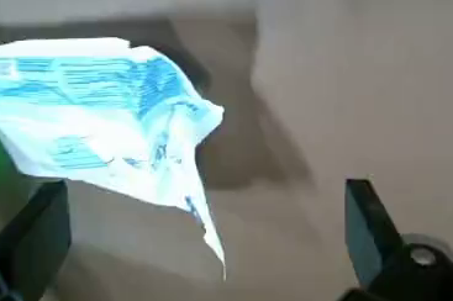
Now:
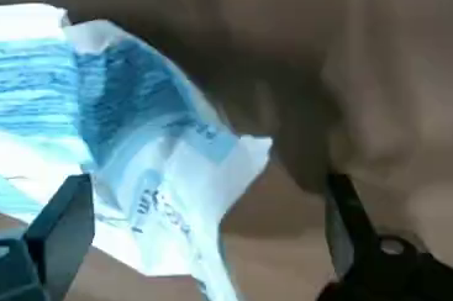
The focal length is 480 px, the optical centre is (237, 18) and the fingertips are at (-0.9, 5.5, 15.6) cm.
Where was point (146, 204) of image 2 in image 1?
[160, 154]
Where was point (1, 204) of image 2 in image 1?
[68, 161]
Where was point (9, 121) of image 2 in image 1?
[89, 100]
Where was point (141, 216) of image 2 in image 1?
[156, 161]
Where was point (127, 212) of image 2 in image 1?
[149, 157]
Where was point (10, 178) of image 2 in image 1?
[83, 137]
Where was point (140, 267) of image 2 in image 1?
[153, 199]
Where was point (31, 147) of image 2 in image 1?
[99, 116]
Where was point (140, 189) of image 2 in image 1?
[156, 144]
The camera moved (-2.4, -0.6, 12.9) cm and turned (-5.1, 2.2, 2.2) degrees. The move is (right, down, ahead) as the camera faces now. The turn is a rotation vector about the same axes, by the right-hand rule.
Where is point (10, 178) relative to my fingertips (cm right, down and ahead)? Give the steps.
In image 1: (83, 137)
Lens distortion: small
With the camera's turn undone = (83, 137) rotated by (5.1, -2.2, -2.2) degrees = (69, 100)
Shift in y = 100 - 178 = -78 px
Pixels from centre = 100 - 18 = 82 px
Depth = (focal length × move down - pixels from centre × move ahead) / shift = (480 × (-0.6) - 82 × 12.9) / (-78) = (-288 - 1057.8) / (-78) = -1345.8 / (-78) = 17.3 cm
Right of the camera = (x - centre x) × depth / focal length = (10 - 237) × 17.3 / 480 = -8.2 cm
Down from the camera = (y - centre y) × depth / focal length = (178 - 18) × 17.3 / 480 = 5.8 cm
Offset = (right, down, depth) - fingertips = (-8.2, 5.8, 17.3) - (-0.9, 5.5, 15.6) = (-7.3, 0.3, 1.7) cm
Between the fingers? no
